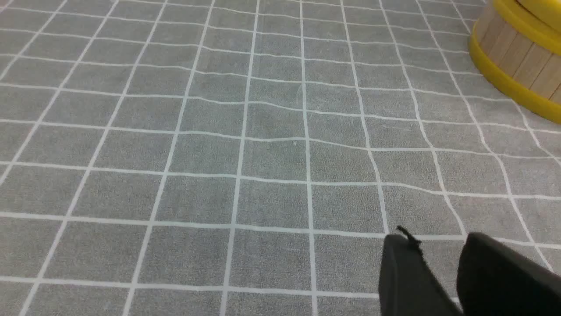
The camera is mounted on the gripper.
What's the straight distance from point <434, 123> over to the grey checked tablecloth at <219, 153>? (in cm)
17.9 cm
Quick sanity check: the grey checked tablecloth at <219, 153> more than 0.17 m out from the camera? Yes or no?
yes
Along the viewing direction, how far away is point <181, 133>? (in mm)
288 mm
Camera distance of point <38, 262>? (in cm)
21.2 cm
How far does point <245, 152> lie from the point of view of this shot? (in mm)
282 mm
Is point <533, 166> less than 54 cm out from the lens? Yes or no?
yes
